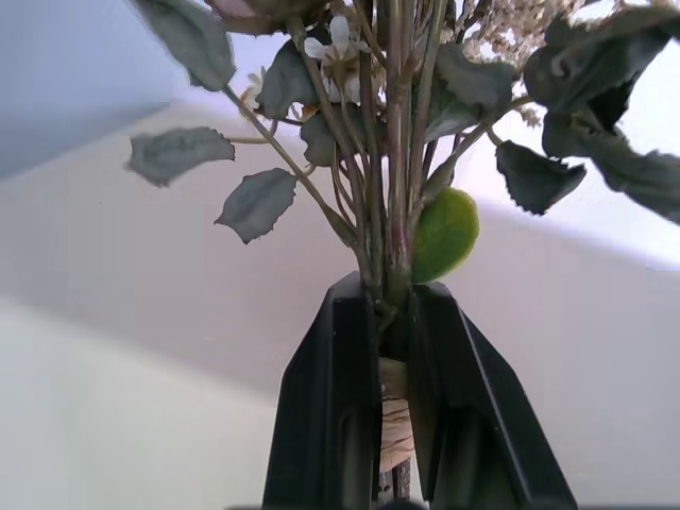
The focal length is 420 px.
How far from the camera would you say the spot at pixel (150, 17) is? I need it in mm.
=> 97mm from the camera.
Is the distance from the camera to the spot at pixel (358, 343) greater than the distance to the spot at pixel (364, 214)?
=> nope
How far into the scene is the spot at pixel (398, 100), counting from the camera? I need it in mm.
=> Estimated at 86mm.
